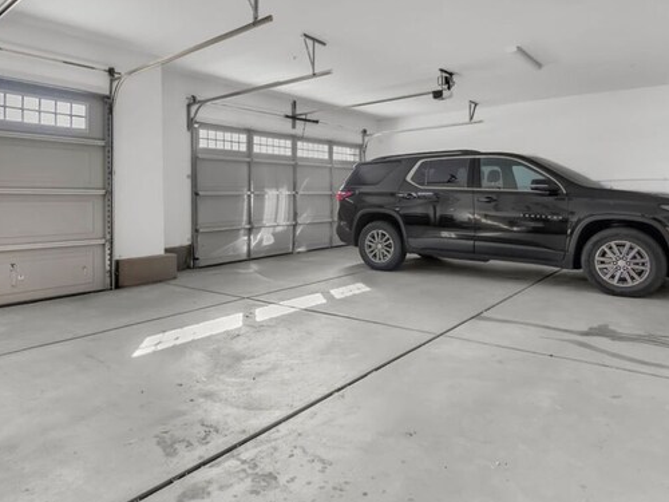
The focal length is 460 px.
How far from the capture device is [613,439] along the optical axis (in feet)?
6.85

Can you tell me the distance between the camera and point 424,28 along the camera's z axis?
522cm

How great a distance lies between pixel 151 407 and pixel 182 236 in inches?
194

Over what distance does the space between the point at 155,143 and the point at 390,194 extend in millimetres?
3174

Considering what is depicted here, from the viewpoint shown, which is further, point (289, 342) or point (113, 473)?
point (289, 342)

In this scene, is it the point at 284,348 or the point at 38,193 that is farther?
the point at 38,193

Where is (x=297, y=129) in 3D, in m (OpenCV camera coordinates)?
(-0.72, -2.34, 8.88)

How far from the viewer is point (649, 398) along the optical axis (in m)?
2.52

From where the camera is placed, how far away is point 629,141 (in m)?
8.39

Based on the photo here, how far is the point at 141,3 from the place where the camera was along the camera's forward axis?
4314mm

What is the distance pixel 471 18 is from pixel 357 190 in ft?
8.68

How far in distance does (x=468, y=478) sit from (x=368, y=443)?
428 mm

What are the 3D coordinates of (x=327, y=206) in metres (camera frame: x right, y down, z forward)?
(-0.17, -0.93, 9.74)

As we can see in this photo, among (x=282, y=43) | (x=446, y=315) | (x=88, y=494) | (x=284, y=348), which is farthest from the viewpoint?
(x=282, y=43)

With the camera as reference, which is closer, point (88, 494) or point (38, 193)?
point (88, 494)

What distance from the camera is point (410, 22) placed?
5.02 m

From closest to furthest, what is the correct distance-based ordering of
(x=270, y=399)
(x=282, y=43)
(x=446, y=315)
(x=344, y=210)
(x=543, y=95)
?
(x=270, y=399) < (x=446, y=315) < (x=282, y=43) < (x=344, y=210) < (x=543, y=95)

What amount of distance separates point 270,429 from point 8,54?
464 centimetres

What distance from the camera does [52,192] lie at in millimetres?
4852

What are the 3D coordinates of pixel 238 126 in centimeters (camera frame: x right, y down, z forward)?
(-161, -209, 770)

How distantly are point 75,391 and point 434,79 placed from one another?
6.73 m

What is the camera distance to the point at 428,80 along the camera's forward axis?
7.52m

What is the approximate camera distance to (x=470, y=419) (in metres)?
2.25
